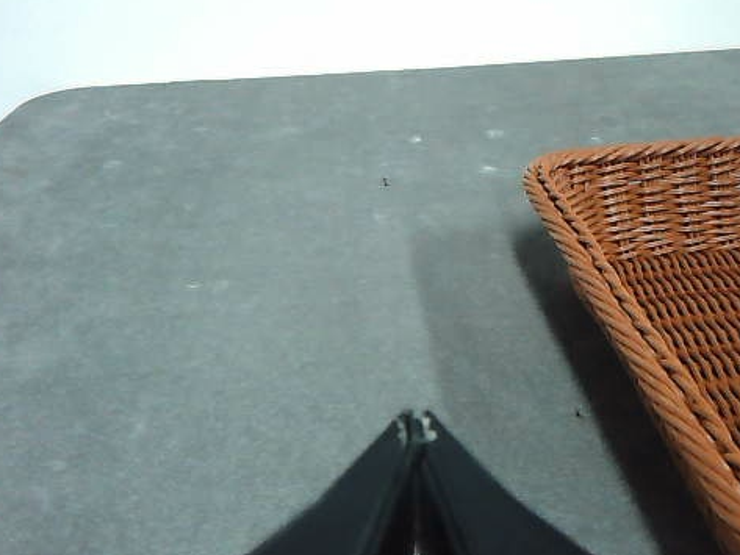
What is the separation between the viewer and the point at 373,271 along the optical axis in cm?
40.2

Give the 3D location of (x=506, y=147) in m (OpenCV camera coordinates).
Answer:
(0.105, -0.101, 0.547)

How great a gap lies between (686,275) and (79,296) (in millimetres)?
321

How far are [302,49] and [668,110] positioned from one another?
359 mm

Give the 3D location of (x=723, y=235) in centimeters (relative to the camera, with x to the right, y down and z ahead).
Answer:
(19.3, -2.3, 37.8)

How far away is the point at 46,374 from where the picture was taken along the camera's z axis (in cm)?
33.9

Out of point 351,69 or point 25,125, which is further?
point 351,69

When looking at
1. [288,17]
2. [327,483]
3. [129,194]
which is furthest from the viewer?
[288,17]

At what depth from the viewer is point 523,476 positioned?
267mm

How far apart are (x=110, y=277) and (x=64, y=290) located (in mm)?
24

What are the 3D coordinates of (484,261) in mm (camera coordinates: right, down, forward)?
(65, -9, 403)

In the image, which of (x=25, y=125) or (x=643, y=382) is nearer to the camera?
(x=643, y=382)

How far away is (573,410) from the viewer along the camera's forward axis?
295 millimetres

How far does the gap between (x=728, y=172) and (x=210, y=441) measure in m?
0.30

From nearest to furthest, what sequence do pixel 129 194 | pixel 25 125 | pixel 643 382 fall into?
pixel 643 382 → pixel 129 194 → pixel 25 125

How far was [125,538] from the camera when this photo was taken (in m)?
0.26

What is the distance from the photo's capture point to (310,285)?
1.287 ft

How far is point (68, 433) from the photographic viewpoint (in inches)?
11.98

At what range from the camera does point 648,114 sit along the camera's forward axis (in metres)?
0.59

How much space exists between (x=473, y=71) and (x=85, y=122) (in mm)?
370

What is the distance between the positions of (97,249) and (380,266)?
0.570ft

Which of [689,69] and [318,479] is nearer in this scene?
[318,479]

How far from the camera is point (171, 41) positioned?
72.0cm
